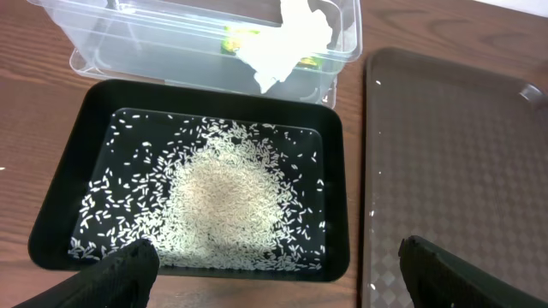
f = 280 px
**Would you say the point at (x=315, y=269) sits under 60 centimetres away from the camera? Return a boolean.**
True

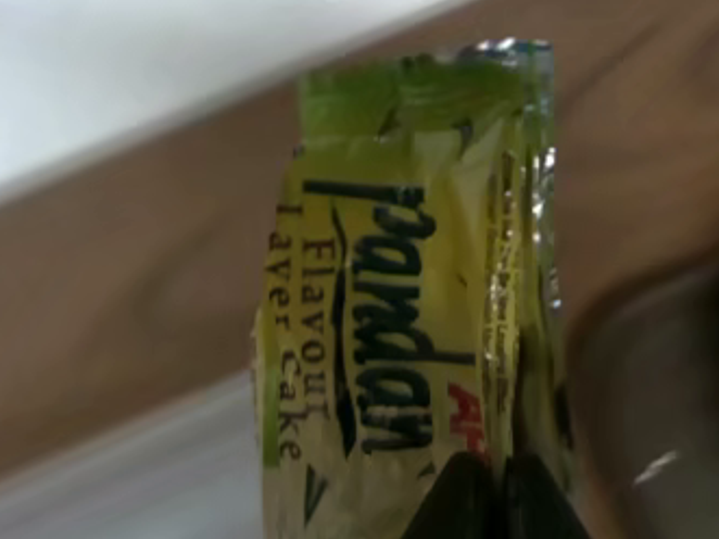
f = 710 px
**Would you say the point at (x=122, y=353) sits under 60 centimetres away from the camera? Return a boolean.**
True

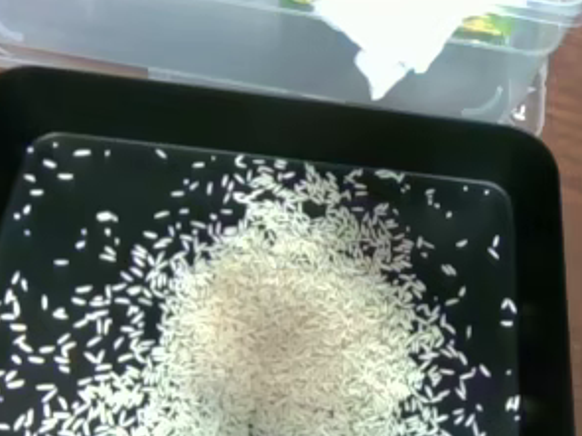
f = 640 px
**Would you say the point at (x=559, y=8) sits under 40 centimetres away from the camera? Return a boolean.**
True

